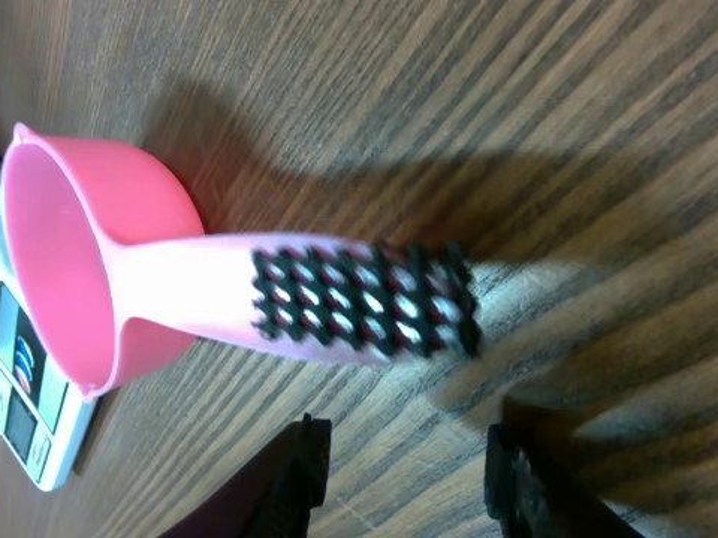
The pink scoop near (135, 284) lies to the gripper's left.
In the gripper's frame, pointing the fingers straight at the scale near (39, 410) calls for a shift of 18 centimeters to the left and 9 centimeters down.
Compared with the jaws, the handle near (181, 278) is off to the left.
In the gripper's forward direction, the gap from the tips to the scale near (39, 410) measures 11 centimeters.
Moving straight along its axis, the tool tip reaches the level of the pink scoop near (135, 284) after 2 centimeters.
